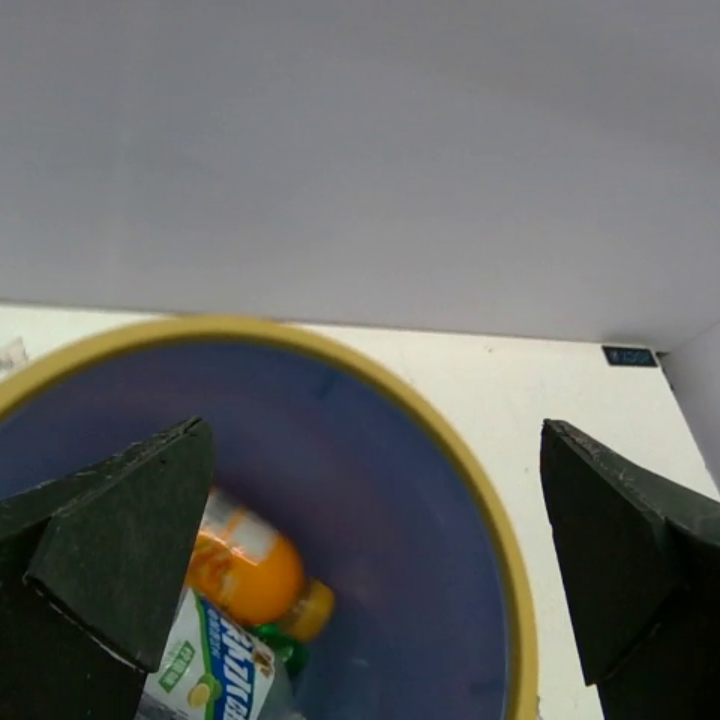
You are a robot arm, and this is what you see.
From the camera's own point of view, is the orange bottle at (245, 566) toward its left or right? left
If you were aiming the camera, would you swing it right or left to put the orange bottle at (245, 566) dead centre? left
